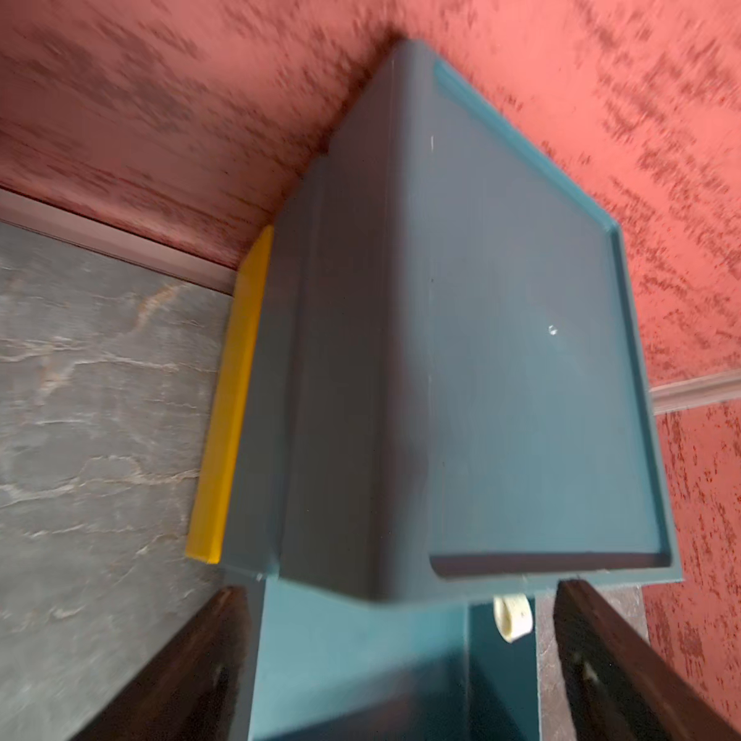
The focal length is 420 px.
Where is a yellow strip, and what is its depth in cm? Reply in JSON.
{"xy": [233, 396], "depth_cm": 25.5}
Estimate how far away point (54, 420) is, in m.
0.247
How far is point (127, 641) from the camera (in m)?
0.244
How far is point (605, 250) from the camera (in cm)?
25.7
